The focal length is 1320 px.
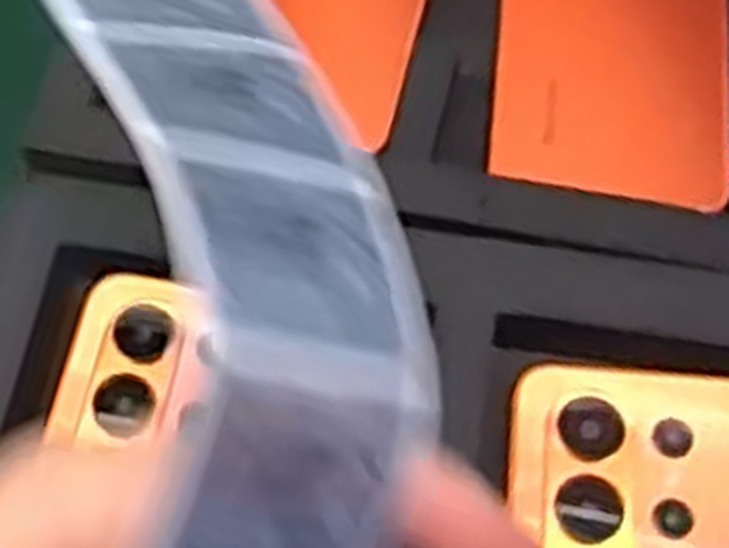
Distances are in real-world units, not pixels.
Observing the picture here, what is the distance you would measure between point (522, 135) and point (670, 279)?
0.385 ft

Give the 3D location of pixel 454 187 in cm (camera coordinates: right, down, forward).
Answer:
(2.8, -2.8, 42.1)

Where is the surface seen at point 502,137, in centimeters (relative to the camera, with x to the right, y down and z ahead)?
(4.6, -4.6, 44.3)

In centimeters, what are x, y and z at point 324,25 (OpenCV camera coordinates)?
(-1.4, -8.7, 46.2)

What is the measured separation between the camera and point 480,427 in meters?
0.326

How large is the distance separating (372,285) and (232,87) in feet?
0.140

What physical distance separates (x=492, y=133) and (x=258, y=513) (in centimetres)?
27.7

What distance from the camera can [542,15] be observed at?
468mm

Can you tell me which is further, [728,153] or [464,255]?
[728,153]

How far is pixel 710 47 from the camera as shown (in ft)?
1.501

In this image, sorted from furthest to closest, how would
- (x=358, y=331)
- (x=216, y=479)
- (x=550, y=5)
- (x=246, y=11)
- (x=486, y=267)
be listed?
(x=550, y=5)
(x=486, y=267)
(x=246, y=11)
(x=358, y=331)
(x=216, y=479)

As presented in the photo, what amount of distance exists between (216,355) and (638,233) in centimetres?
24.9

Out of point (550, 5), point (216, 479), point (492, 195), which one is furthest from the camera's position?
point (550, 5)

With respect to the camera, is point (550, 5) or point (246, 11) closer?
point (246, 11)

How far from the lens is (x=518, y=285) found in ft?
1.108

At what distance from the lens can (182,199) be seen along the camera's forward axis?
0.186 meters

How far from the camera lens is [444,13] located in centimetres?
47.1

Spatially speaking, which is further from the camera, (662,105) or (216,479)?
(662,105)

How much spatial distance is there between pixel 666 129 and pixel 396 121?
8.8cm

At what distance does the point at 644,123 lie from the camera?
44.4 cm

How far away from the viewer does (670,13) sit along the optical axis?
46.5 cm

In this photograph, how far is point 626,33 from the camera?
0.463 m
